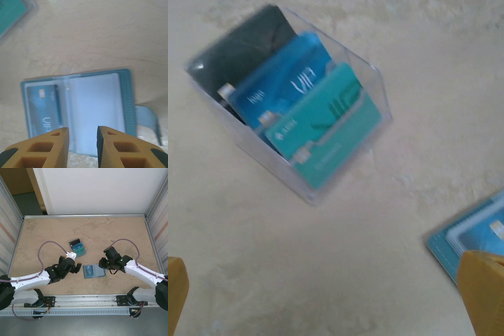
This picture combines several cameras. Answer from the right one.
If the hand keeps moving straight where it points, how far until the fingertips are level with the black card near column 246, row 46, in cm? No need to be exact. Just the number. 15
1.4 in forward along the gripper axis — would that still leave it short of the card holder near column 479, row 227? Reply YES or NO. YES.
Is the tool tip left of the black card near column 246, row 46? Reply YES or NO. NO.
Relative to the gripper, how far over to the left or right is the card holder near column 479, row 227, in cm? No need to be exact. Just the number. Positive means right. 11
